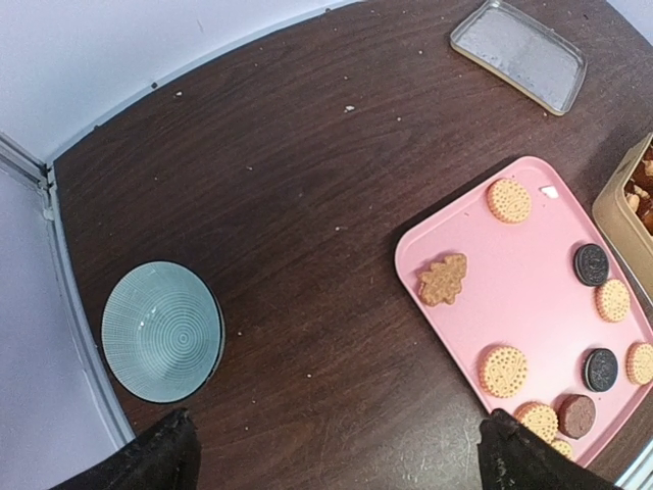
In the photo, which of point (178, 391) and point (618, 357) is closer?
point (178, 391)

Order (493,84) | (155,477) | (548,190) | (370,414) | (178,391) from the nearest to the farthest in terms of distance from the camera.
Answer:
1. (155,477)
2. (178,391)
3. (370,414)
4. (548,190)
5. (493,84)

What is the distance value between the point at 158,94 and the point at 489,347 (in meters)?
0.475

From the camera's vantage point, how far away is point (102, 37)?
283 millimetres

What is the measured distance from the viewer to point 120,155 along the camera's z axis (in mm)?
345

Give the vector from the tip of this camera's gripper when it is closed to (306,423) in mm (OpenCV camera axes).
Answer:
(-26, 91, 179)

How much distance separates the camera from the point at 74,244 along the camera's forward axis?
0.317 meters

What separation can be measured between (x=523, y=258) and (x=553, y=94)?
0.252 metres

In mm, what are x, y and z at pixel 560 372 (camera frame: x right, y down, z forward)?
(221, 114, 275)

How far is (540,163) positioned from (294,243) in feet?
0.915

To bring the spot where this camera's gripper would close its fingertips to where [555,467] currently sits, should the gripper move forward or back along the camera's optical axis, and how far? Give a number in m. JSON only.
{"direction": "back", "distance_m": 0.036}

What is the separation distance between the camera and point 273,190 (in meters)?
0.329

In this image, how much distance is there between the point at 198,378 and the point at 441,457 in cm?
21.8

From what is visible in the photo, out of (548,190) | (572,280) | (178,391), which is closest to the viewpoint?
(178,391)

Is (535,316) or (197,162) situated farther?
(197,162)

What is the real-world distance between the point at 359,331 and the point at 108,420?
28.3 cm

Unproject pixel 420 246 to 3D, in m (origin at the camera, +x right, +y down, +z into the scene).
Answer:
(0.078, -0.008, 0.309)

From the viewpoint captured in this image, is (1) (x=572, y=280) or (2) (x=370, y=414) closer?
(2) (x=370, y=414)

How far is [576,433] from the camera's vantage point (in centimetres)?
24.3

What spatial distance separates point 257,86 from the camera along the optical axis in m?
0.366

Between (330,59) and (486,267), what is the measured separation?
0.302 m

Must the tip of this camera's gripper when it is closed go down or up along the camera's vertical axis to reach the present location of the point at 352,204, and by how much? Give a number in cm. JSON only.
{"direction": "up", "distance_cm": 10.1}

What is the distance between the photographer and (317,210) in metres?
0.322

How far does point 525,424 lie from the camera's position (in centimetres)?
25.4

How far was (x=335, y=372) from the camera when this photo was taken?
28.4 cm

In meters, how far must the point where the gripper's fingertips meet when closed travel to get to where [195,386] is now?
0.176

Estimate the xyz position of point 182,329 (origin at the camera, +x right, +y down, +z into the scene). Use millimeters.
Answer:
(-134, 64, 275)
